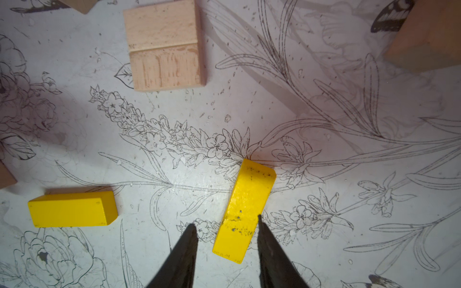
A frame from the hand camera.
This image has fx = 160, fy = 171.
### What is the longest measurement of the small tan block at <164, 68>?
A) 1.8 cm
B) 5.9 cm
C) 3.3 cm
B) 5.9 cm

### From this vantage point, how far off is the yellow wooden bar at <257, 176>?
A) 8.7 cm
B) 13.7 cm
B) 13.7 cm

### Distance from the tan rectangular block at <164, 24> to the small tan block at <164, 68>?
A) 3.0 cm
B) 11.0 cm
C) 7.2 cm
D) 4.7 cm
A) 3.0 cm

